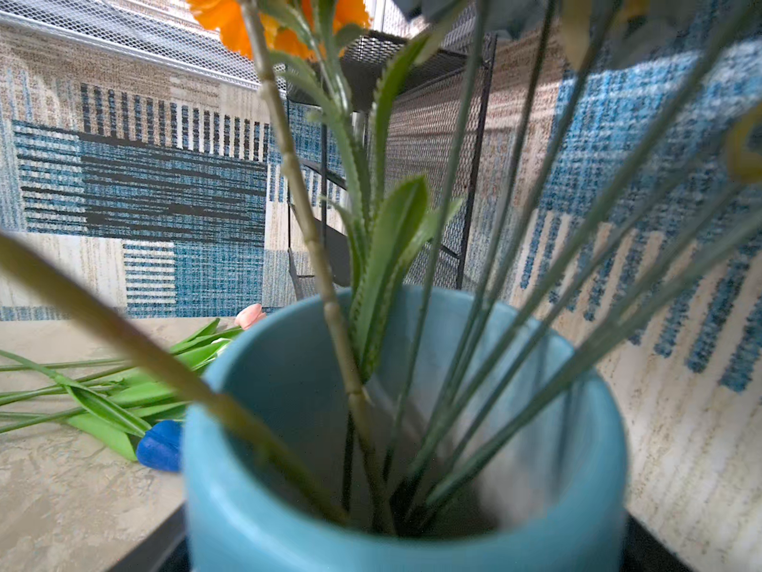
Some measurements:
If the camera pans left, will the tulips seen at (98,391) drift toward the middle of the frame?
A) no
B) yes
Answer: B
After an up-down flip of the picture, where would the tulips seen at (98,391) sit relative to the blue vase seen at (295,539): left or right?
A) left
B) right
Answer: A
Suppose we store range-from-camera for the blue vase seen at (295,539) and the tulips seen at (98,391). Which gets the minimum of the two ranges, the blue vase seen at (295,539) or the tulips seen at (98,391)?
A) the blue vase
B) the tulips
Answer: A
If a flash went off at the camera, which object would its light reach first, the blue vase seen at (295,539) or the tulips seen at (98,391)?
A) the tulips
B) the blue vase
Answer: B
